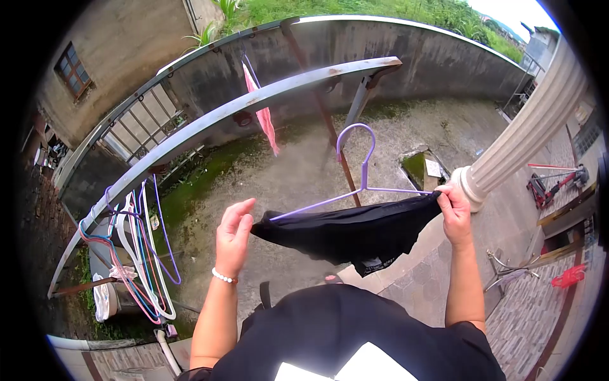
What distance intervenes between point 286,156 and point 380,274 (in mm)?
1304

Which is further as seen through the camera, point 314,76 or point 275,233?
point 275,233

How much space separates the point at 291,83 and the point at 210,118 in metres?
0.129

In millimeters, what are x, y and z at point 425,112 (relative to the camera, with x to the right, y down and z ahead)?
(1457, -1177, 2081)

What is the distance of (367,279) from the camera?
130.3cm

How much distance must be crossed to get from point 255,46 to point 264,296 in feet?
5.082

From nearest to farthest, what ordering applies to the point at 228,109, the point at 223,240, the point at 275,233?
the point at 228,109
the point at 223,240
the point at 275,233

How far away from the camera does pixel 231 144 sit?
1.834m

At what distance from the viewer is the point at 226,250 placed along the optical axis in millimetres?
298

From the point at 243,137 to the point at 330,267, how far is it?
59.62 inches

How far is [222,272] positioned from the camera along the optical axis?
295 millimetres

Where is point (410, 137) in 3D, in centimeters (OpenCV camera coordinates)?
(109.3, -72.5, 196.1)

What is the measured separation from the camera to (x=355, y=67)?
0.272m

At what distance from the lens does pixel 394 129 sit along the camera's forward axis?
1989 millimetres

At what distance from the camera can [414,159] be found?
182.9 cm

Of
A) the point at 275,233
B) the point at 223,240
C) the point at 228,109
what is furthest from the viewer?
the point at 275,233

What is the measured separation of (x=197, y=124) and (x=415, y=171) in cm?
195.2

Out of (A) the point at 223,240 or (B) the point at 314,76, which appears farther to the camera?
(A) the point at 223,240

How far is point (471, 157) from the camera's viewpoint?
6.461 feet

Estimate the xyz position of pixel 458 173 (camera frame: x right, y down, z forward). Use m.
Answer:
(1.380, -0.274, 1.497)

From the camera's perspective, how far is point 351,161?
5.914 ft

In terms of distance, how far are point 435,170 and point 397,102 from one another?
101.2 centimetres
